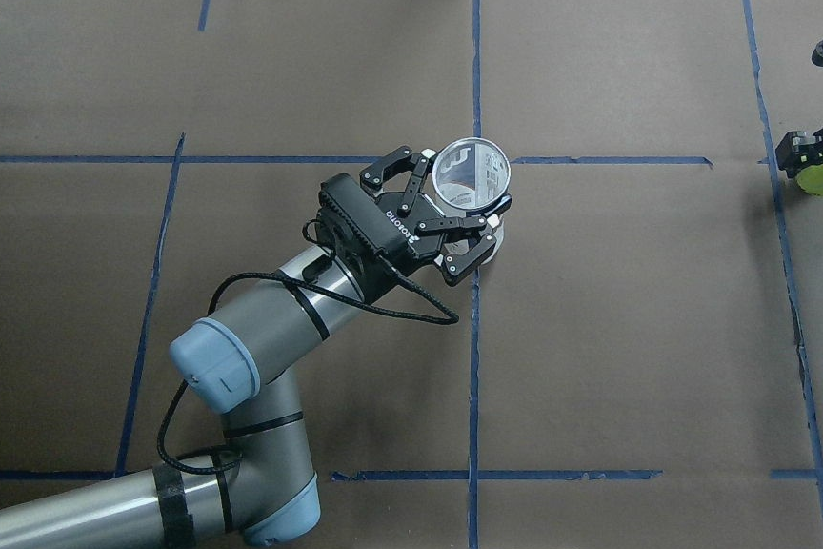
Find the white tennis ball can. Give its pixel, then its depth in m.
(471, 173), 0.747 m
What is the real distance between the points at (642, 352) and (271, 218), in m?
0.50
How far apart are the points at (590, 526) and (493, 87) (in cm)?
58.0
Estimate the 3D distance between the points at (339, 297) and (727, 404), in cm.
48.5
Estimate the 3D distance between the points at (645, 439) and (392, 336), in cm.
32.1
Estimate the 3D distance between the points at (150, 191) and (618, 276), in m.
0.62
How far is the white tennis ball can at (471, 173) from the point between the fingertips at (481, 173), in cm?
7.1
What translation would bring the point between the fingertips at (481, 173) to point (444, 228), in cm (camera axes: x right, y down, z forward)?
-3.4, 5.6, -5.2
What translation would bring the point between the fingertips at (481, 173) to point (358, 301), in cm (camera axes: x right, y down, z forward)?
-10.7, 12.1, -9.2
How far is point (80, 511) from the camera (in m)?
0.55
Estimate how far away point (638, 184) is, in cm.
89.1
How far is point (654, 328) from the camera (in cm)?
82.0
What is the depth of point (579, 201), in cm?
87.6
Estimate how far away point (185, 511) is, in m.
0.57
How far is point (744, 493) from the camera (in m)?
0.76
